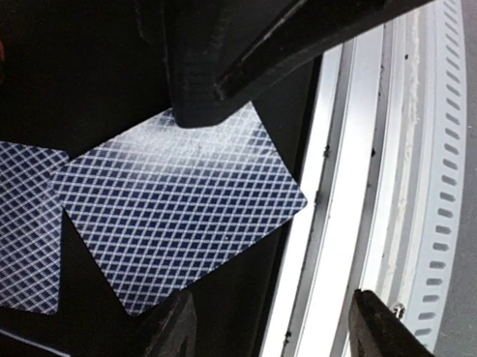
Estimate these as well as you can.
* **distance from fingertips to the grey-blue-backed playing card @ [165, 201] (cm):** 5.7
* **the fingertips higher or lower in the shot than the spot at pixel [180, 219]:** lower
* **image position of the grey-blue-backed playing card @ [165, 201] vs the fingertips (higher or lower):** higher
